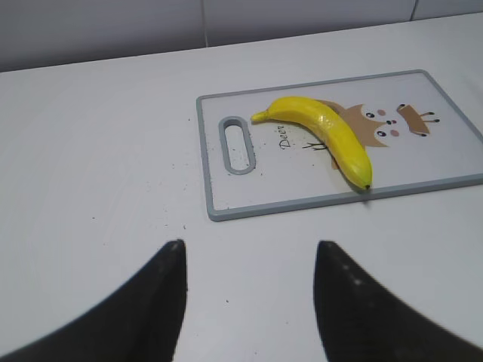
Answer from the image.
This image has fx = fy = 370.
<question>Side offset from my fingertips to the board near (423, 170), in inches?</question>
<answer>Just about 8.6 inches right.</answer>
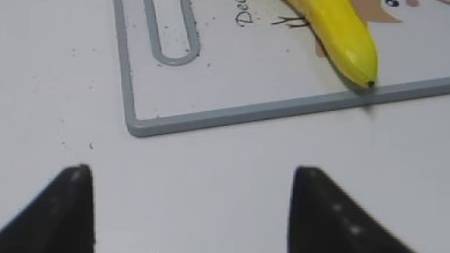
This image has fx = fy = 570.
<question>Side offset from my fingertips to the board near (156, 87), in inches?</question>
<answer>Just about 0.9 inches left.</answer>
